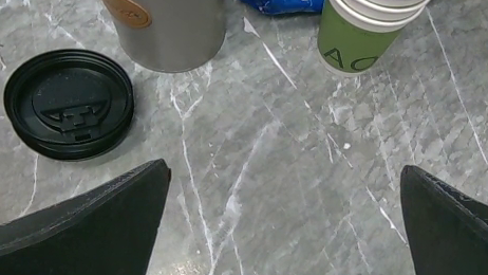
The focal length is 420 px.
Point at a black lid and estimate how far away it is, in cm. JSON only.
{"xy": [69, 97], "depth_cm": 34.2}
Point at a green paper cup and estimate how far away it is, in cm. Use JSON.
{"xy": [353, 39], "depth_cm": 36.9}
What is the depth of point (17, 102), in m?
0.325
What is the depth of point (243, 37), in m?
0.430
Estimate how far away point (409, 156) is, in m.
0.405
